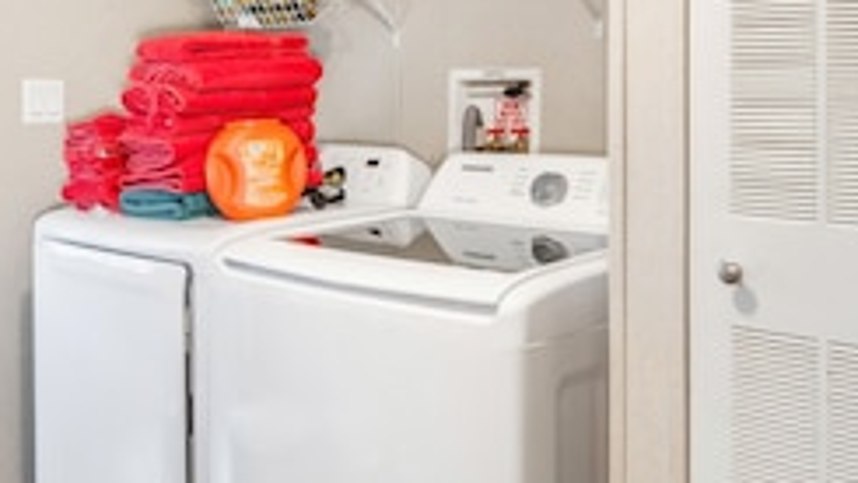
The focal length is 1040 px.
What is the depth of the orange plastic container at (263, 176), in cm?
236.1
